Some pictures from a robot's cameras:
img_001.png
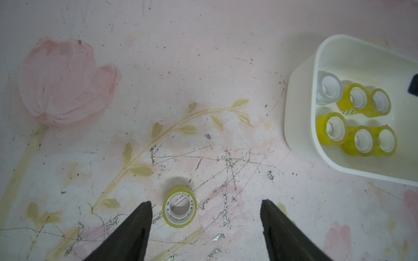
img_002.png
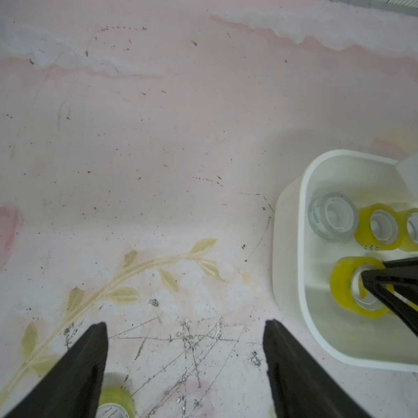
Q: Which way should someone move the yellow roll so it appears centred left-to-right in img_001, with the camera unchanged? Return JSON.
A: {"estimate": "left"}
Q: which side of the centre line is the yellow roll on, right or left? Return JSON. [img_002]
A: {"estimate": "right"}
